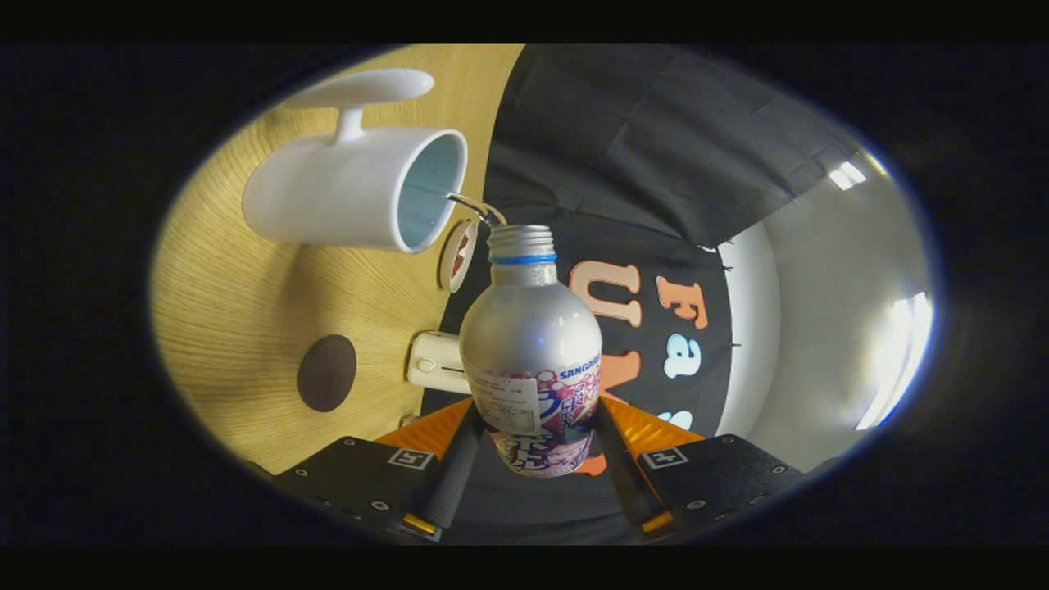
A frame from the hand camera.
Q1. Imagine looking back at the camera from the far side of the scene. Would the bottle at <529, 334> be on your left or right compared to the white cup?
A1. left

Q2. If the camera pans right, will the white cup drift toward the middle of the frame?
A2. no

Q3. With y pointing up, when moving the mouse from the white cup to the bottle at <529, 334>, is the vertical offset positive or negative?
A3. negative

